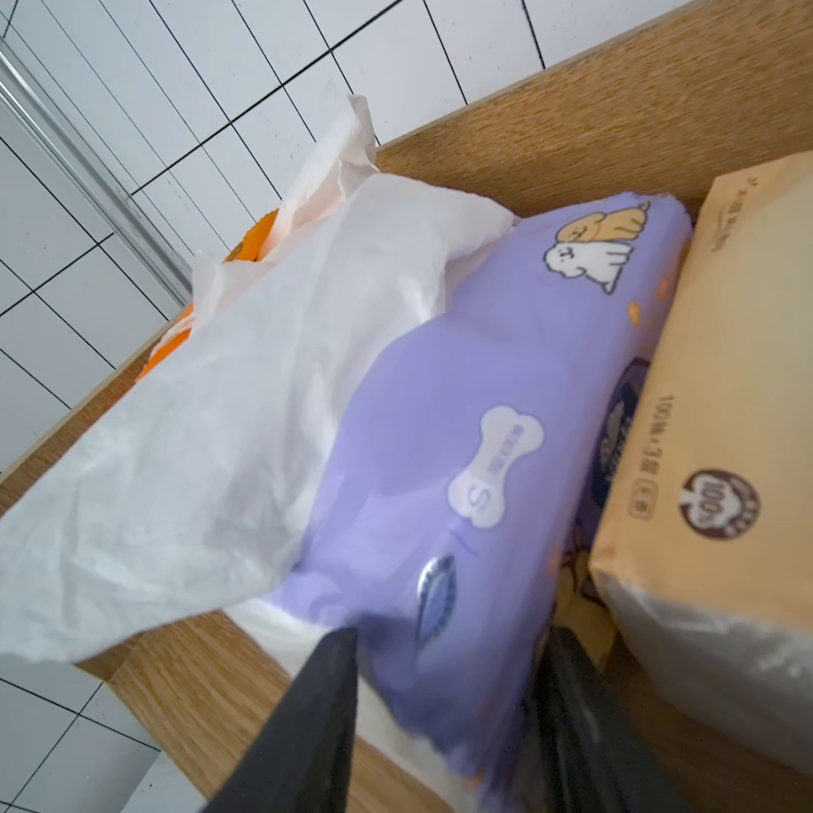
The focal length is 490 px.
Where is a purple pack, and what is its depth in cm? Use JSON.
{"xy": [483, 429], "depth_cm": 9.5}
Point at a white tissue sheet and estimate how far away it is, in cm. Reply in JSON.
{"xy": [158, 527], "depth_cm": 9.4}
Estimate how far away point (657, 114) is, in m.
0.197
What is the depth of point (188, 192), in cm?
52.0
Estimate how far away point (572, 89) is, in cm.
20.7
